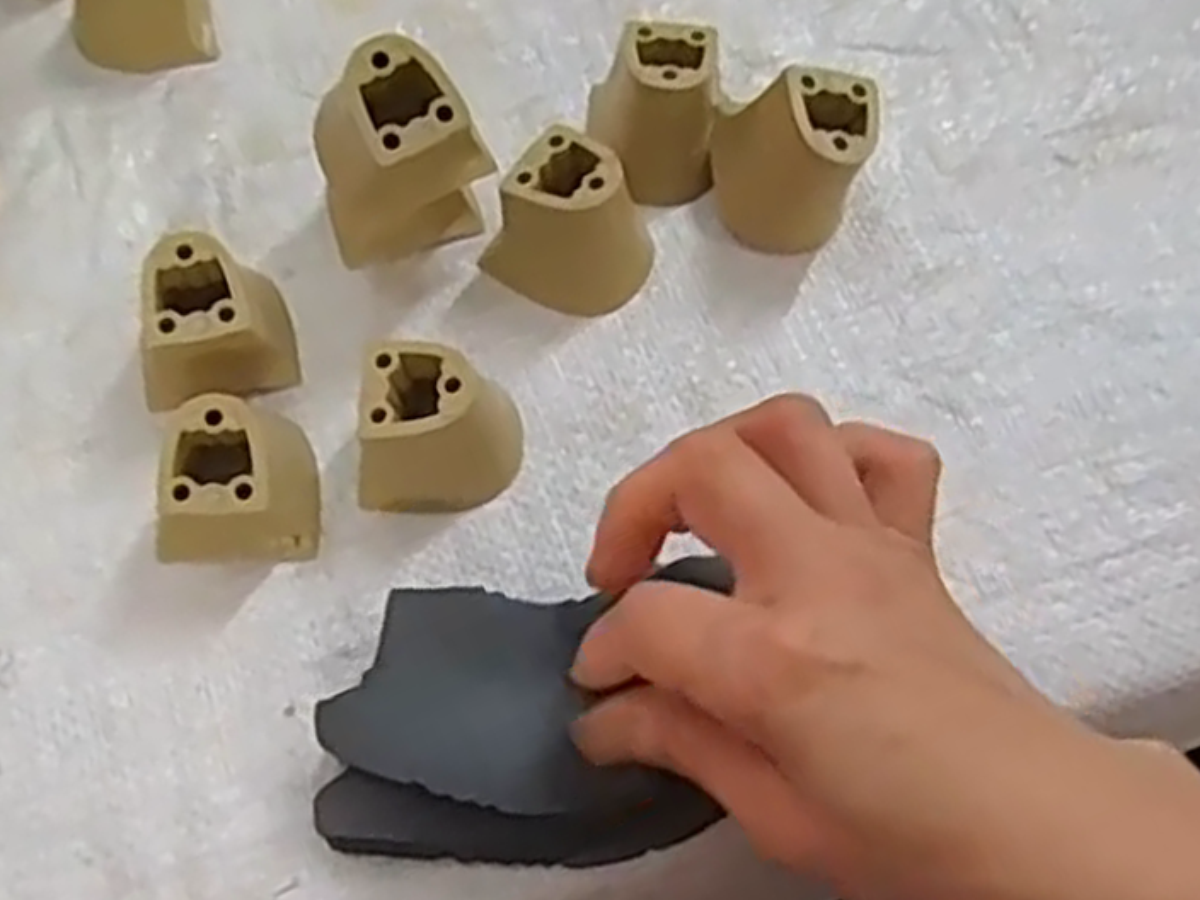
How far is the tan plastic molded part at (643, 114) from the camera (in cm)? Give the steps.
Opposite edges: (652, 20), (652, 207)
Real span ≈ 5.7 cm
Span in pixels = 207 - 20 = 187 px
Focal length ≈ 1240 px
Depth = focal length · real span / span in pixels = 1240 · 5.7 / 187 = 37.8 cm
